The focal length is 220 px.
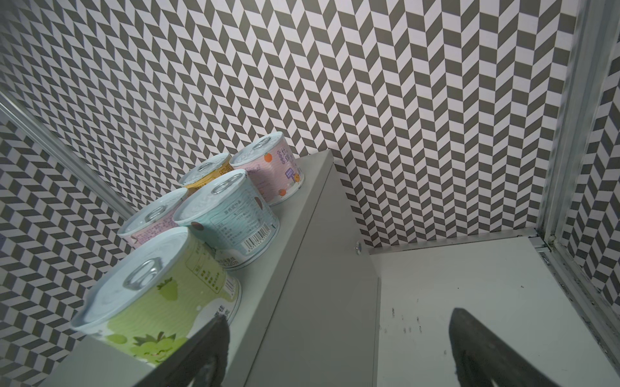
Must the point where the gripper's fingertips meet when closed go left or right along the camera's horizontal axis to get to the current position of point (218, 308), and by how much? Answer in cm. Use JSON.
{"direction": "left", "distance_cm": 7.1}

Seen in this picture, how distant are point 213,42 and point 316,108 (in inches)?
8.37

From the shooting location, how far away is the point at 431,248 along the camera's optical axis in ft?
1.691

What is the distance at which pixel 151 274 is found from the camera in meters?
0.129

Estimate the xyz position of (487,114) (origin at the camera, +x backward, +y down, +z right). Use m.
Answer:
(-0.381, -0.143, 0.285)

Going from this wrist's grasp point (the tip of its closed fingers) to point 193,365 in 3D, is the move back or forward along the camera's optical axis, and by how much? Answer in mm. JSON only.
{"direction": "back", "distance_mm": 20}

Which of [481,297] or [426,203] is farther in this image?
[426,203]

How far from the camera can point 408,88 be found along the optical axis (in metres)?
0.380

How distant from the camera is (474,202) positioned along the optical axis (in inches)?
18.61

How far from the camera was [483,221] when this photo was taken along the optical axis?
49.5cm

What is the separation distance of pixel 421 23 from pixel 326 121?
0.207 meters

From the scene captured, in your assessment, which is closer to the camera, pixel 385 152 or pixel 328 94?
pixel 328 94

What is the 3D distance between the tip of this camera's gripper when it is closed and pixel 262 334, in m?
0.086

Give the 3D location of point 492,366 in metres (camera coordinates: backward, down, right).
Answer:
(-0.062, 0.045, 0.048)

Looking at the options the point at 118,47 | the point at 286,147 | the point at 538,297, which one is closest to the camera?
the point at 286,147

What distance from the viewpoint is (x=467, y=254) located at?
1.546 ft

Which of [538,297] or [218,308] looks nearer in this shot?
[218,308]

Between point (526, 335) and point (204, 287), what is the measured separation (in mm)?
457

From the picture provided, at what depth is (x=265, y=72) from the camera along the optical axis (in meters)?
0.405

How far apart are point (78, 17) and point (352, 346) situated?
2.379 ft

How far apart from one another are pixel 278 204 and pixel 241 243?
79 mm

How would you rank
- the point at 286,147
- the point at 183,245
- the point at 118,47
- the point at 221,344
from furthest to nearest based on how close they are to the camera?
1. the point at 118,47
2. the point at 286,147
3. the point at 183,245
4. the point at 221,344

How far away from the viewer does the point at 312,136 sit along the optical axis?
0.464 metres

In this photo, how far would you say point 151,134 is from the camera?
0.536 metres

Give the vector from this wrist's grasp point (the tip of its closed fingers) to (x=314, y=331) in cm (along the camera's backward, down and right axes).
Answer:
(-12.2, 7.2, -1.0)

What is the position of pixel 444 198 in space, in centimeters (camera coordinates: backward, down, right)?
(-48.1, -0.6, 26.5)

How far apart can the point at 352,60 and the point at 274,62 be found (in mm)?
141
